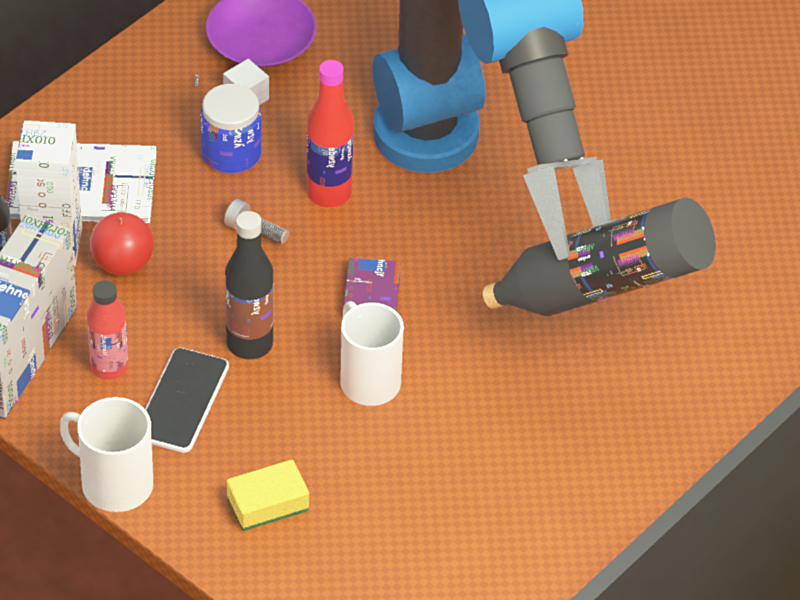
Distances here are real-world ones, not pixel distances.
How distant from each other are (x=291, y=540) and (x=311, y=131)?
0.578 meters

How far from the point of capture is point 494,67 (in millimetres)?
4536

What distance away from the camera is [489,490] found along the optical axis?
13.302 ft

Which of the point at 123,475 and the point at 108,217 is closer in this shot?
the point at 123,475

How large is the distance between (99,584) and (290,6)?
1.050m

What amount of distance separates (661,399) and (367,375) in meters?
0.379

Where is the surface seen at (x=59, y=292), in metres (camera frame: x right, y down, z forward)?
(-0.430, -0.009, 4.143)

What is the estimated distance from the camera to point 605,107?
449.1cm

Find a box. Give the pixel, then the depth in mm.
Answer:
(50, 175), 4145 mm

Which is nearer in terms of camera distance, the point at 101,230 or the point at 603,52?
the point at 101,230

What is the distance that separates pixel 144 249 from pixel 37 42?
0.854 m

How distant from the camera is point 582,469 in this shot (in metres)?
4.080

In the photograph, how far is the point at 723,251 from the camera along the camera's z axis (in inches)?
170.26

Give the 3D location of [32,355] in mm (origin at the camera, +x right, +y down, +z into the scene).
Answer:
(-462, 70, 4124)

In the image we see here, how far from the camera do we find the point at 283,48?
4.542 m

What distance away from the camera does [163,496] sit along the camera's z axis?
13.234 ft

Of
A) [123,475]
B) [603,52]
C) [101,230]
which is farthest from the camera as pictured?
[603,52]

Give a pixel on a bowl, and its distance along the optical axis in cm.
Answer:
[261, 30], 456.4 cm

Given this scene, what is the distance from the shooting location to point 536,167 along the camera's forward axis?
3923mm
